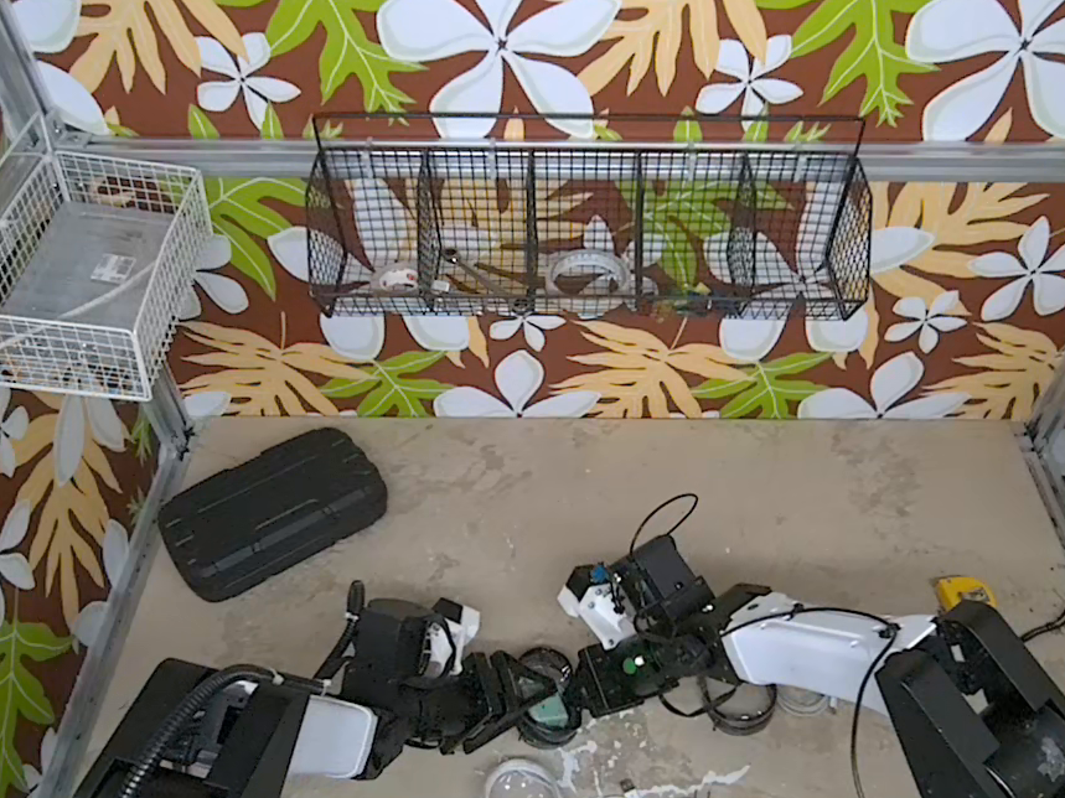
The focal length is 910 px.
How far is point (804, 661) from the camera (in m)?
0.647
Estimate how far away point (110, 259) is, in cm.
88.3
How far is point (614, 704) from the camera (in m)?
0.864
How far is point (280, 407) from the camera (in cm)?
125.9
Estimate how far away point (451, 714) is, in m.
0.852
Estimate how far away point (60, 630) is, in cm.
100.4
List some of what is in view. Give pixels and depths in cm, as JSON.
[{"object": "black wire basket", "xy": [430, 217], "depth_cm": 98.5}, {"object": "black ribbed hard case", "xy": [314, 488], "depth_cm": 108.0}, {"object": "yellow tape measure", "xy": [955, 589], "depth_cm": 104.9}]
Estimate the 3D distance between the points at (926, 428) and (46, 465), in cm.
109.2
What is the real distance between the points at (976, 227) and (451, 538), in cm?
71.0
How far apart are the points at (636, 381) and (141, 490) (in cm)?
67.2
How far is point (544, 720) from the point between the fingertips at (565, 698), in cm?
4.2
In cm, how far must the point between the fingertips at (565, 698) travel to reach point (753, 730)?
19.8
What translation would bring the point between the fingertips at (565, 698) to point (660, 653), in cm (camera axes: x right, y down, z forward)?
8.1, -7.5, -18.3
